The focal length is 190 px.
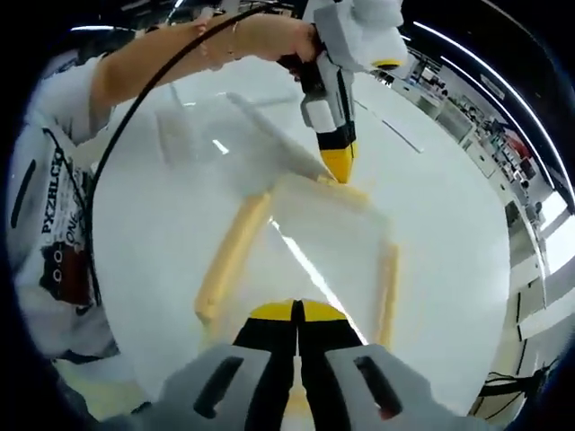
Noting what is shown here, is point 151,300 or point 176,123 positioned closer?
point 151,300

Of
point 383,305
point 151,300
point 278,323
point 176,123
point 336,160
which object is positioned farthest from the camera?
point 176,123

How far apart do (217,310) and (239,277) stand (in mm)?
32

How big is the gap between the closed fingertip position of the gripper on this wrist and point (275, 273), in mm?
37

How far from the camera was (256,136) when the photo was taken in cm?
23.5

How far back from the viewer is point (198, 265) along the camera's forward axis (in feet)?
0.444

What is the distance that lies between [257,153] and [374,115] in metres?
0.349

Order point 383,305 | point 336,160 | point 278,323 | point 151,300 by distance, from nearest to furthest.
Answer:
point 278,323, point 151,300, point 383,305, point 336,160

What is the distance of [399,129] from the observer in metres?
0.389

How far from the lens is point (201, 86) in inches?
12.06

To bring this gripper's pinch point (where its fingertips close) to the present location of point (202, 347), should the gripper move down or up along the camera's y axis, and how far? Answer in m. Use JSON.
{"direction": "down", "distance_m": 0.039}

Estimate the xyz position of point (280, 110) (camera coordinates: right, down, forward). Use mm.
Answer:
(-28, -187, 289)

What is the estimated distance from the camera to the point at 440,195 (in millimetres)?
281

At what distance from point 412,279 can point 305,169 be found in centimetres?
17.8

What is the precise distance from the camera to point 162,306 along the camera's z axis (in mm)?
109

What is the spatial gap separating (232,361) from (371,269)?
0.497 ft

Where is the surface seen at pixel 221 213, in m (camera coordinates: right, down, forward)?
(-0.069, -0.005, 0.165)

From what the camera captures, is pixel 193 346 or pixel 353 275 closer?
pixel 193 346

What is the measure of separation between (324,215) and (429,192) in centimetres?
22.2

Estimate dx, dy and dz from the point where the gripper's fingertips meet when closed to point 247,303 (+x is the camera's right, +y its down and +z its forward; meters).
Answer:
(-0.049, 0.009, 0.003)

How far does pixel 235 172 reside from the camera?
0.635ft

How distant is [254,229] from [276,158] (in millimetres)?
99

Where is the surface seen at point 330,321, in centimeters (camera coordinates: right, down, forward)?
(1.6, 5.1, 8.2)

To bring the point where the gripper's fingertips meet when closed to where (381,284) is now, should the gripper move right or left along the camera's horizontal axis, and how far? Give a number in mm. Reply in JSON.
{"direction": "right", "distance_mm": 70}

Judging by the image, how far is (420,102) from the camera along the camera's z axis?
61.90 inches

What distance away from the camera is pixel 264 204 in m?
0.181

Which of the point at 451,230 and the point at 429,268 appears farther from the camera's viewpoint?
the point at 451,230
